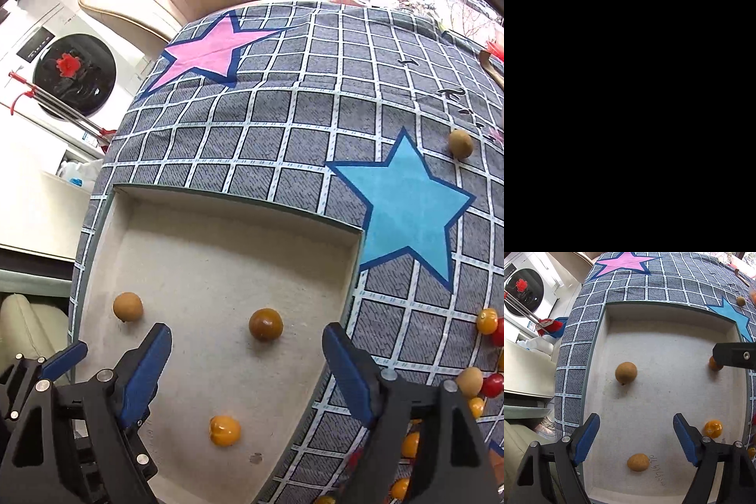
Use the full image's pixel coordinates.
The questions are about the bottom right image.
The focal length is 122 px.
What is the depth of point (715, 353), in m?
0.084
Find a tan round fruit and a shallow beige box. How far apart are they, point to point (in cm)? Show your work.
Tan round fruit: pixel (625, 372), depth ~ 13.7 cm
Shallow beige box: pixel (604, 331), depth ~ 15.5 cm
Gap across the image ~ 7.0 cm
Depth gap = 15.5 - 13.7 = 1.8 cm
Straight-line distance = sqrt(gap across the image**2 + depth gap**2) = sqrt(7.0**2 + 1.8**2) = 7.2 cm
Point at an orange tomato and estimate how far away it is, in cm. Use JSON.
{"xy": [713, 428], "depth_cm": 11.5}
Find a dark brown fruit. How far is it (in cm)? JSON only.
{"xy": [715, 365], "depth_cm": 13.4}
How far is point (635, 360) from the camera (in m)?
0.158
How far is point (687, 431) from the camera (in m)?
0.082
